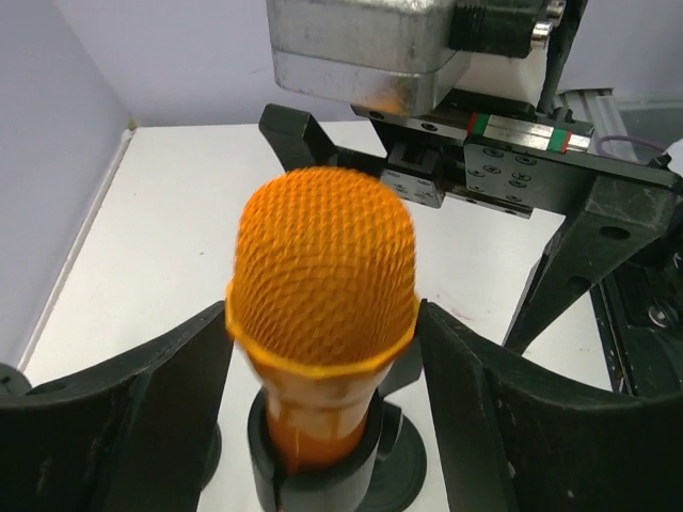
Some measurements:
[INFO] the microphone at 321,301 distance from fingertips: 2.1 in
